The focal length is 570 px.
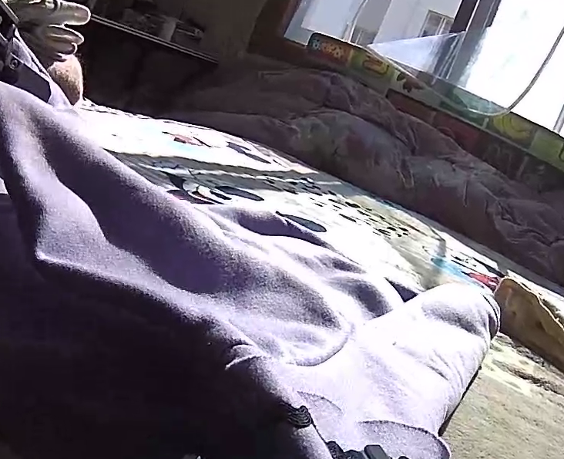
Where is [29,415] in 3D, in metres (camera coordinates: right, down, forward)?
(-0.087, 0.061, 0.176)

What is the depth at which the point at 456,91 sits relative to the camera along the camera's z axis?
182.3cm

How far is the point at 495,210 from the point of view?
1.514 m

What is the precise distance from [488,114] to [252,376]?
1831mm

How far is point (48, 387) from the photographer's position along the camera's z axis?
179 millimetres

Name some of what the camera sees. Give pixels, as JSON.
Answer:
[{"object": "sweatshirt", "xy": [156, 293]}]

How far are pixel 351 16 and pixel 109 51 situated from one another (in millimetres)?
960

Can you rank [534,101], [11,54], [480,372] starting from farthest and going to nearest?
[534,101] > [480,372] > [11,54]

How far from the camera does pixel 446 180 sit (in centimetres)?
156.8

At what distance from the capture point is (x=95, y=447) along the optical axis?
0.165 m

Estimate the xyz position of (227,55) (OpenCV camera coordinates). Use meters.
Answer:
(-0.206, -0.671, 2.143)

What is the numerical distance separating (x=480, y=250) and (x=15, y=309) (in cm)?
123.2

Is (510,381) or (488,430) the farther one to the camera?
(510,381)

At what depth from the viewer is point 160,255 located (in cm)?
20.6

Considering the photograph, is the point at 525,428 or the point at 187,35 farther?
the point at 187,35

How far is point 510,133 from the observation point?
5.787 feet

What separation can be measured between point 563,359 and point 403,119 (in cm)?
135.4

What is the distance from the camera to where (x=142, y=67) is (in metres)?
2.195
